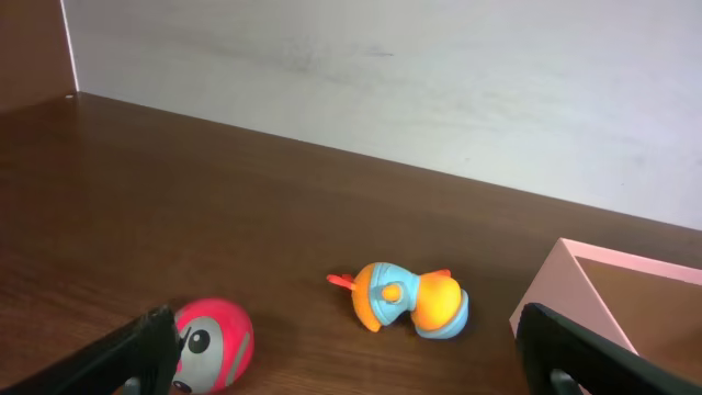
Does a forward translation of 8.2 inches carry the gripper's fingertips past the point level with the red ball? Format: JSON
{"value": true}
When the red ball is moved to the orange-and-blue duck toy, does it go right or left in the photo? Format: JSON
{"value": "right"}
